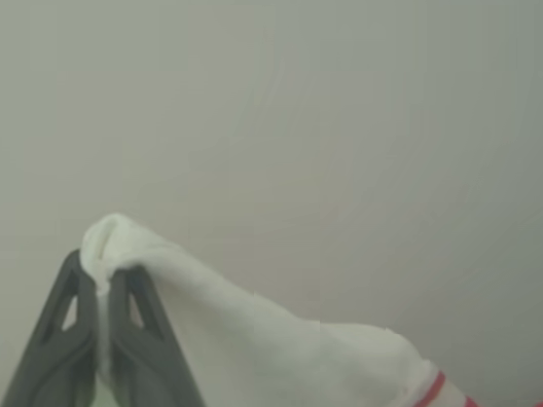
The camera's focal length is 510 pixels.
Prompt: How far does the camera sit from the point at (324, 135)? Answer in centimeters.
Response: That's 40.4 cm.

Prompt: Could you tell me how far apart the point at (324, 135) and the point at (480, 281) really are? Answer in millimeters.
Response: My estimate is 210 mm.

